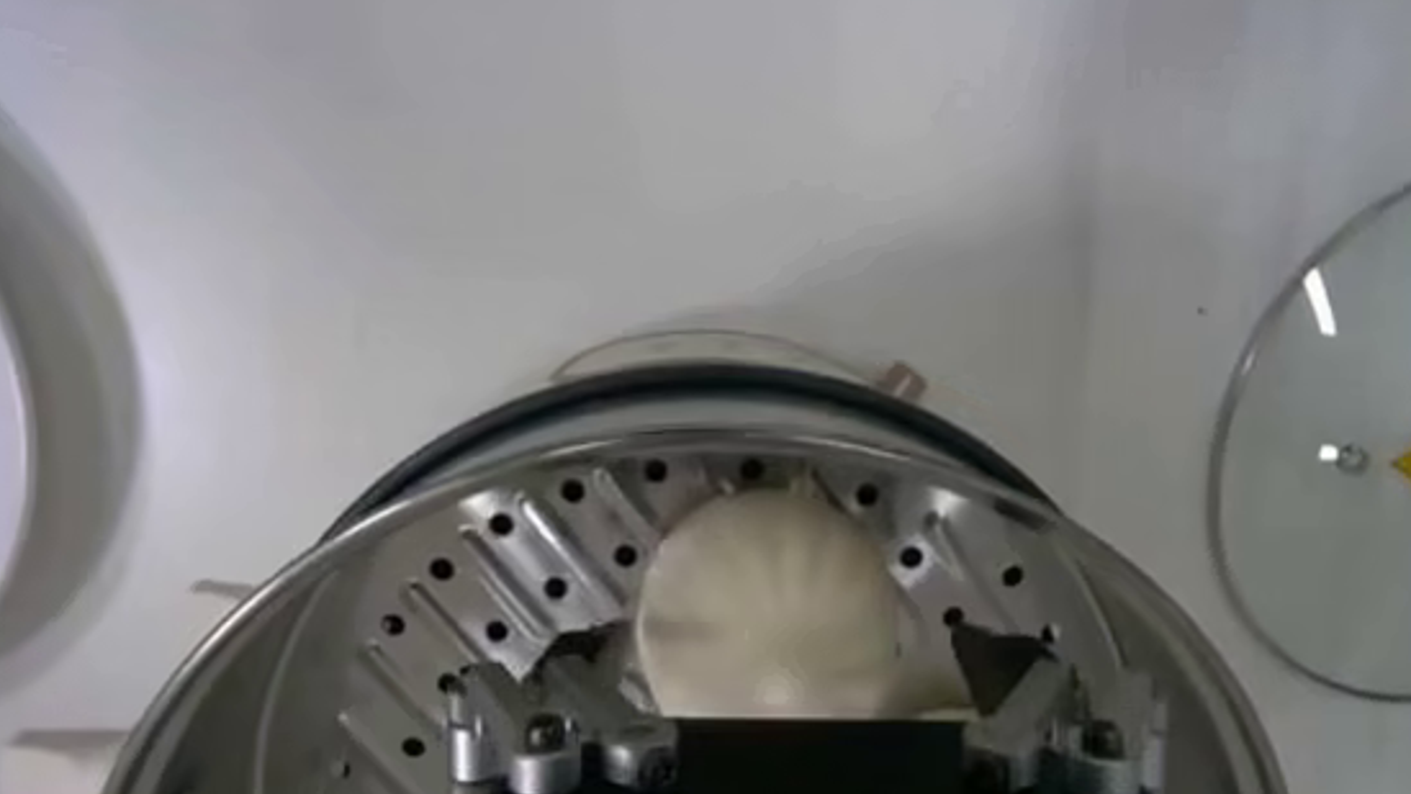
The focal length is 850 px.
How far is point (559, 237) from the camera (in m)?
0.37
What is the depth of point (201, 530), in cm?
38.2
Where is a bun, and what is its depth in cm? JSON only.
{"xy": [769, 607], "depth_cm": 21.9}
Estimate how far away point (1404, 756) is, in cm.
48.9
